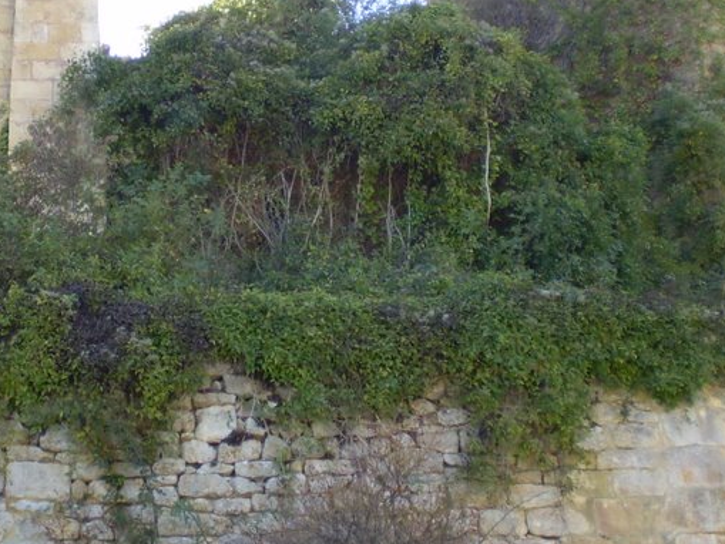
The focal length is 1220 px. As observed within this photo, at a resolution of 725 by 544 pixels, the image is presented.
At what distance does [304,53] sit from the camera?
45.6 feet

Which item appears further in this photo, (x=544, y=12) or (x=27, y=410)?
(x=544, y=12)

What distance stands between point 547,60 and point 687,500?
615 centimetres

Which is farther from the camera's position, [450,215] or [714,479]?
[450,215]

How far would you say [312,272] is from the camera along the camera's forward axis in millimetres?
11239

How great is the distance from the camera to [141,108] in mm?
12998

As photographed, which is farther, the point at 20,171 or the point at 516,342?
the point at 20,171

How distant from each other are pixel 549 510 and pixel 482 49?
5.85m

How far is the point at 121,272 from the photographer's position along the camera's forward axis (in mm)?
9742

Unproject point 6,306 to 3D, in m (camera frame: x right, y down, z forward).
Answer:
(-2.60, 0.26, 8.72)

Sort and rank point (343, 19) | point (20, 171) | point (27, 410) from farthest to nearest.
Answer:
point (343, 19) → point (20, 171) → point (27, 410)

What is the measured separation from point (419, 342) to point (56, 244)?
3.17 meters

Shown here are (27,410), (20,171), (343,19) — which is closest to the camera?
(27,410)

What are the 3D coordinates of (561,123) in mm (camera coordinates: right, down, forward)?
(2109, -1594, 13285)

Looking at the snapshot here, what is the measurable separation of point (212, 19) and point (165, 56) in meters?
0.83

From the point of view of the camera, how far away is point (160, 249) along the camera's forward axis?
34.2ft

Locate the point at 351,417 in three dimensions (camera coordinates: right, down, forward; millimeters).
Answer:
(-90, 1053, 8932)

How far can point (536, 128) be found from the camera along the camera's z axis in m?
13.1

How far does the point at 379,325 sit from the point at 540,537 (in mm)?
1869

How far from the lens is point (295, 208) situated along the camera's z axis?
12.9 m

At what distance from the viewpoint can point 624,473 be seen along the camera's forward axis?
9288 millimetres

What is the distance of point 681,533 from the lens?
363 inches

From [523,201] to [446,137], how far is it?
1012 mm
